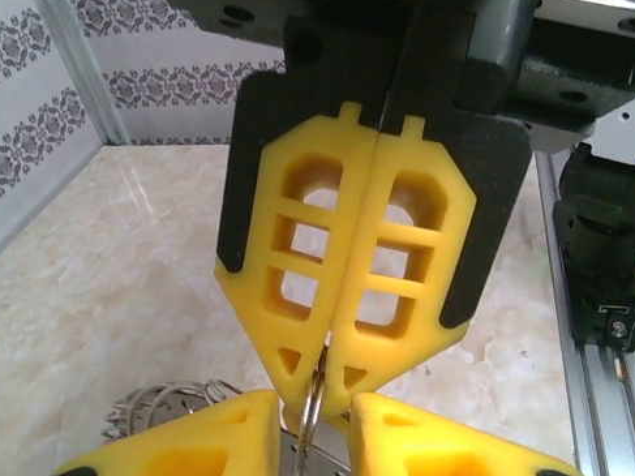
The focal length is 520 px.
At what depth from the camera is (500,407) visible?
0.424m

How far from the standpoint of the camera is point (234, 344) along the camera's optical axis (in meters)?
0.518

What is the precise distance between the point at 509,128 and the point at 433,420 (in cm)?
4.9

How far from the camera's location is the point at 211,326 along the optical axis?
21.32 inches

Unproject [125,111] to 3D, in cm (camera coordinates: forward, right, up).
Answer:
(93.3, -35.3, 23.3)

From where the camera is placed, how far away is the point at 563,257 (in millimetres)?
524

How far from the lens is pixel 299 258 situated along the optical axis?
99mm

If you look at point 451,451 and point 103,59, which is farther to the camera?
point 103,59

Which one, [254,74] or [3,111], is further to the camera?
[3,111]

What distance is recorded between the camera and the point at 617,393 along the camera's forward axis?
16.48 inches

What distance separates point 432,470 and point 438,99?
58 mm

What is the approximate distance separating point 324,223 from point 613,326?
44.3 centimetres

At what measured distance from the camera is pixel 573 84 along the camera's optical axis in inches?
4.25

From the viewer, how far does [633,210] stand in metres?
0.417

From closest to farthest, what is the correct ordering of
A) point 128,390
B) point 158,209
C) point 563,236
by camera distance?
point 128,390 < point 563,236 < point 158,209

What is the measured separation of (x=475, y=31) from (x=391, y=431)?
0.064m

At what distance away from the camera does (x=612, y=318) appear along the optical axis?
0.455m

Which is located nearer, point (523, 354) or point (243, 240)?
point (243, 240)

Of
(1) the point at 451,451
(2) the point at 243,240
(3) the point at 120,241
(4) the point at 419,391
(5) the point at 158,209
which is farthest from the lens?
(5) the point at 158,209

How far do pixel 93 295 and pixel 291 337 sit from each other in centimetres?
57.0

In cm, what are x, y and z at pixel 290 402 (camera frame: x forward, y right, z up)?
(10.9, -0.6, -3.5)

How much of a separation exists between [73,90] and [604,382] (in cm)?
88.5

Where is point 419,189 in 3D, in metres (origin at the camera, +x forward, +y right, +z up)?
(0.096, 0.019, 0.009)
